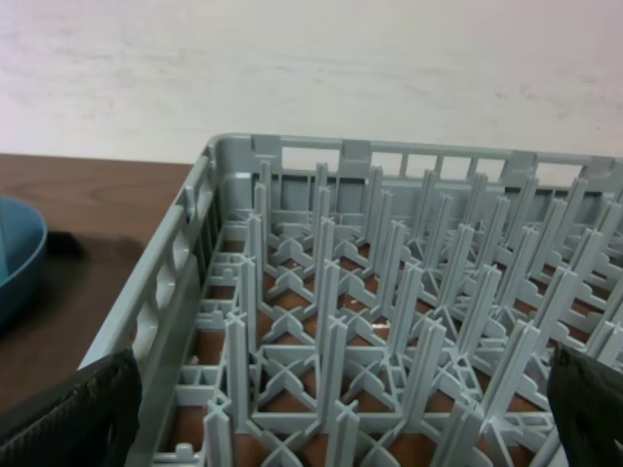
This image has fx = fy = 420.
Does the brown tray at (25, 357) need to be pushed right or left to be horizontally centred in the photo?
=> right
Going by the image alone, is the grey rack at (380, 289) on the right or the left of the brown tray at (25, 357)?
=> right
